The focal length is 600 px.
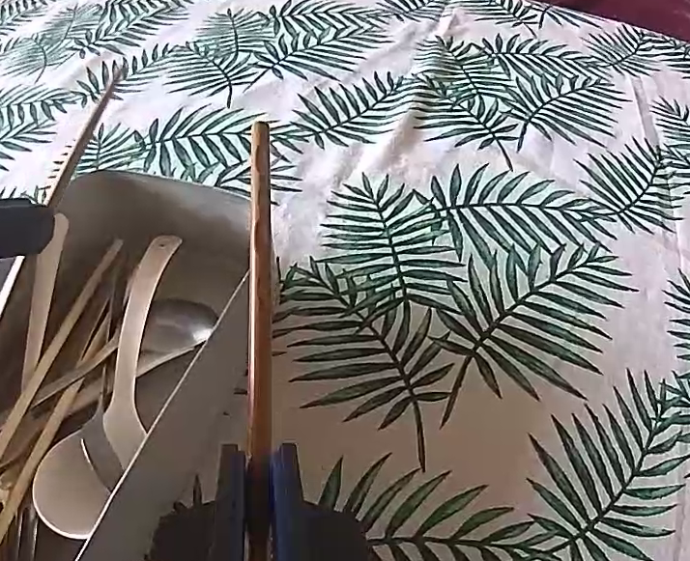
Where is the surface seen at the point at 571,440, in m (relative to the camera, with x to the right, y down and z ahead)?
(0.106, 0.071, 0.253)

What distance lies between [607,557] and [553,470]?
0.155 feet

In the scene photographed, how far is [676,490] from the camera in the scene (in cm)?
23.5

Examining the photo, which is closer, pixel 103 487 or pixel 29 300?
pixel 103 487

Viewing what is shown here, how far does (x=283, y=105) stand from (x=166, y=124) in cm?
8.6

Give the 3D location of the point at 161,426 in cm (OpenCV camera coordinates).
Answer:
(-6.5, 5.2, 20.2)

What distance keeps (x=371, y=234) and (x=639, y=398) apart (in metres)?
0.170

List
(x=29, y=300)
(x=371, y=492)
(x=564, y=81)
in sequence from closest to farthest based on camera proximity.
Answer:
1. (x=371, y=492)
2. (x=29, y=300)
3. (x=564, y=81)

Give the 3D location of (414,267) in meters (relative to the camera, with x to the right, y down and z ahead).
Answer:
(0.037, -0.007, 0.319)

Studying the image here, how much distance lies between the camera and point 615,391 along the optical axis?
0.270 metres

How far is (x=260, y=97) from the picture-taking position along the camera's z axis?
42.8 centimetres

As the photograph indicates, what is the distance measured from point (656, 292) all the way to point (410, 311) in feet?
0.485

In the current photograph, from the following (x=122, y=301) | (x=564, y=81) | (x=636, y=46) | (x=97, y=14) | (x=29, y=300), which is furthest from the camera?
(x=97, y=14)

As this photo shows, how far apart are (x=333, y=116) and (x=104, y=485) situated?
291 millimetres

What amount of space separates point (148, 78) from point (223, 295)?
256mm

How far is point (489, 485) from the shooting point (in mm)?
241

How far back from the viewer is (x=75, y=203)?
29.1 centimetres

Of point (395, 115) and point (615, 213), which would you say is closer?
point (615, 213)

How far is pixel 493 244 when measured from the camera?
12.99 inches

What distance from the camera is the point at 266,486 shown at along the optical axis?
0.113 metres

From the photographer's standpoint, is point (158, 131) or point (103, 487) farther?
point (158, 131)

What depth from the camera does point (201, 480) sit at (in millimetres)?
242

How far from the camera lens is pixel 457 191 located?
36.0 cm
